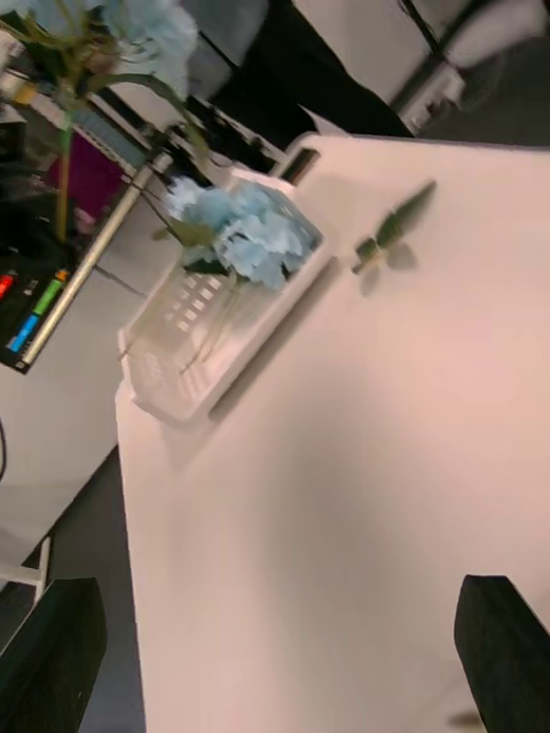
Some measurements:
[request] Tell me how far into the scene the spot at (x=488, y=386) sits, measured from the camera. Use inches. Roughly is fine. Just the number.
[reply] 15
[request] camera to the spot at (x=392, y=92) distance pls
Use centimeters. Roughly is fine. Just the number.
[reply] 236
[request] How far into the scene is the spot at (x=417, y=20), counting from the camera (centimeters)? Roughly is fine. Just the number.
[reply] 212
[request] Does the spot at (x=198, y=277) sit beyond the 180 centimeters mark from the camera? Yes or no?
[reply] No.
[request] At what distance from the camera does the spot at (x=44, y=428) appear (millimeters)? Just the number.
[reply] 2630
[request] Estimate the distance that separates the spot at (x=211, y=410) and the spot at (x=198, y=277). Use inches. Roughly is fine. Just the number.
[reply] 11
